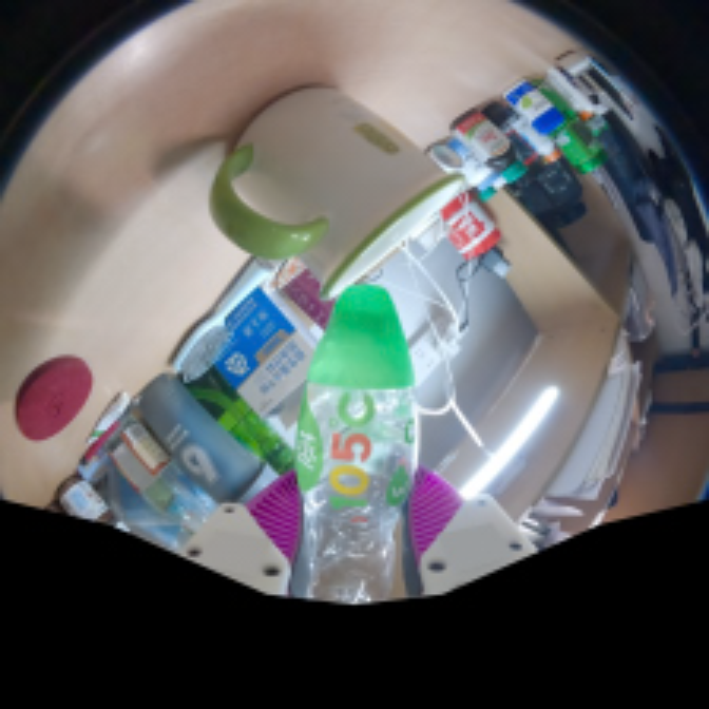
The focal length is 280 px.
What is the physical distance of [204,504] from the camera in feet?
0.924

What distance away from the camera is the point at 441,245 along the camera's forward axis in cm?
63.3

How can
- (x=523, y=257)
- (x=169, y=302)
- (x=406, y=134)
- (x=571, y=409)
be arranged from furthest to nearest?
(x=523, y=257), (x=571, y=409), (x=406, y=134), (x=169, y=302)

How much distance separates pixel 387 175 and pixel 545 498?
411mm

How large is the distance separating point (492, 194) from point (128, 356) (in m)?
0.592

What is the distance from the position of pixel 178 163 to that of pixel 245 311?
0.245 m

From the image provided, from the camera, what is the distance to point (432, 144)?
0.294m

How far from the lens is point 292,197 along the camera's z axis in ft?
0.311

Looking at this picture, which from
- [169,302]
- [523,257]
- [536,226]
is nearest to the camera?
[169,302]

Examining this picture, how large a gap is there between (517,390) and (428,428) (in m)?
0.231

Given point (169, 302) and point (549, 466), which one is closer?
point (169, 302)

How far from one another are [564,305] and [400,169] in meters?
0.561

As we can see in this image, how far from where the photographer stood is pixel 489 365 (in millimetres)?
665

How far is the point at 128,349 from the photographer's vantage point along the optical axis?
17.0cm

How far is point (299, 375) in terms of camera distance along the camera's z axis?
329 mm

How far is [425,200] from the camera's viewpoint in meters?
0.084

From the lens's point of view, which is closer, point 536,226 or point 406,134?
point 406,134

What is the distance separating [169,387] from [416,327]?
1.733ft

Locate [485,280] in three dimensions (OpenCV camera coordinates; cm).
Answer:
(35.3, -19.7, 67.0)

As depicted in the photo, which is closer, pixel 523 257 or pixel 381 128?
pixel 381 128

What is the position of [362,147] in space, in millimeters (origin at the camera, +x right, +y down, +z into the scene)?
(3, -81, 87)

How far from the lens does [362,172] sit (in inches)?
3.44

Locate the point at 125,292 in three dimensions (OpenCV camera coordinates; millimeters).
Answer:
(-142, -37, 122)
